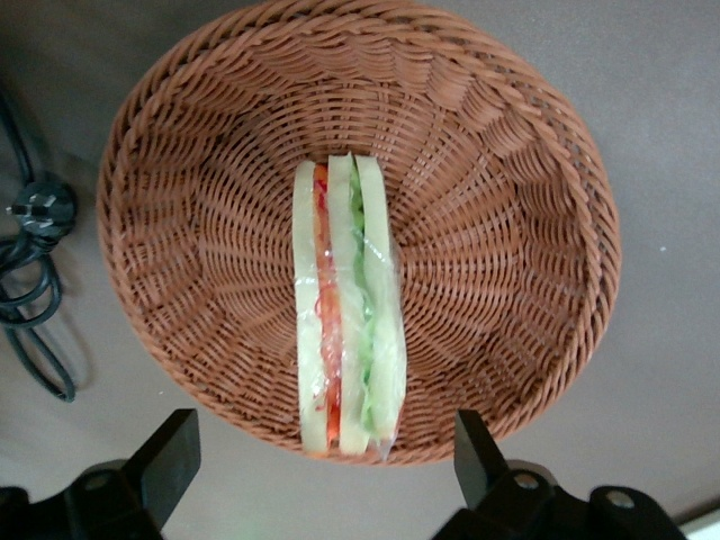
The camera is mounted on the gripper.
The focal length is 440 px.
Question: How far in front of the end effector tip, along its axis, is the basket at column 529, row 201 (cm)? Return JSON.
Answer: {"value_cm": 9.1}

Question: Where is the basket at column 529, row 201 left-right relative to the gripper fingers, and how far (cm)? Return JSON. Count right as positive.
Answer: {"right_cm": 10.5}

